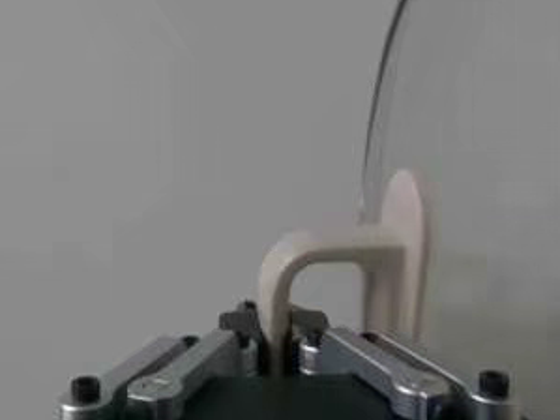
Question: Is it the spot at pixel 193,227 or the spot at pixel 491,415 that's farther from the camera?
Answer: The spot at pixel 193,227.

Question: What distance separates the spot at pixel 300,154 from the camera (cm)?
Answer: 61.6 centimetres.

Question: The spot at pixel 203,327 or the spot at pixel 293,32: which one is nearer the camera?
Answer: The spot at pixel 293,32.

Question: what is distance between the spot at pixel 300,154 and the spot at pixel 203,327
Give it in cm.
Answer: 22.5 centimetres.

Question: How far apart are the spot at pixel 30,42 and the spot at pixel 193,227 in real space, point to point (cm)?
Answer: 25.2 centimetres.

Question: i need the depth for the spot at pixel 30,42
Give it in cm.
Answer: 59.7 centimetres.

Question: What distance is the spot at pixel 68,257 from the camera at (cm)?
Answer: 67.2 centimetres.

